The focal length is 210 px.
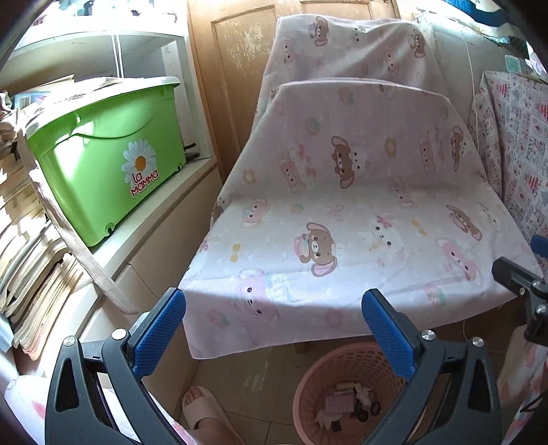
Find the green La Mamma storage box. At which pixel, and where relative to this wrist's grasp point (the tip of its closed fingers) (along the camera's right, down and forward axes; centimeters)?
(102, 154), offset (-31.1, -17.1, 14.2)

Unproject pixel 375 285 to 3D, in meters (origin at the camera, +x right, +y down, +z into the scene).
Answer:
(0.109, 0.061, 0.199)

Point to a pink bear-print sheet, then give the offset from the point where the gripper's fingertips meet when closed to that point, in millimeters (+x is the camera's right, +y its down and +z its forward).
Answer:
(342, 223), offset (101, -43, 162)

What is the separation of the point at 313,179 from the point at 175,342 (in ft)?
1.631

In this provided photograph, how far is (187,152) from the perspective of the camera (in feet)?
1.946

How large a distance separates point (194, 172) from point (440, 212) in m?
0.567

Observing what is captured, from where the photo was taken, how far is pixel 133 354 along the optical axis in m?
0.056

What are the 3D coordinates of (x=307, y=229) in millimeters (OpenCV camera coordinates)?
(49, 1, 294)

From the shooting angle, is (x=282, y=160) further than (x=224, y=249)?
Yes

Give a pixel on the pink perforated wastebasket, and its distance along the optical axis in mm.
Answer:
[310,383], 306 mm

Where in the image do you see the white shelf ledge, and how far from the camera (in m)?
(192, 185), 0.524 m

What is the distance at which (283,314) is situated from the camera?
20.5cm

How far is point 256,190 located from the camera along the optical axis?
389mm

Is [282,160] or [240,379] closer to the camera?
[282,160]

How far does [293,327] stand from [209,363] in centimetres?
48.6

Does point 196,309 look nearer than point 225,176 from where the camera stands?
Yes

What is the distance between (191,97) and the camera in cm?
48.0

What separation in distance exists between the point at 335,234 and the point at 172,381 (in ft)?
1.710

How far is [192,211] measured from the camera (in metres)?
0.525

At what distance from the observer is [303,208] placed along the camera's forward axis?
0.337 metres

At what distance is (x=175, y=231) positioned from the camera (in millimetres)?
454
